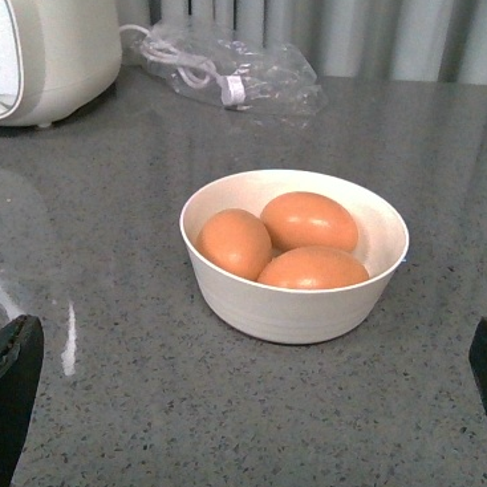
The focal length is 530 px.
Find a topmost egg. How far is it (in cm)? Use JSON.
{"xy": [300, 218], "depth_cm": 29.3}
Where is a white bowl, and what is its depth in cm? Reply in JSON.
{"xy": [281, 315], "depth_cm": 24.0}
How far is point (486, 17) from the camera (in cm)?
61.1
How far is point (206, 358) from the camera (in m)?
0.254
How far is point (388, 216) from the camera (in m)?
0.282
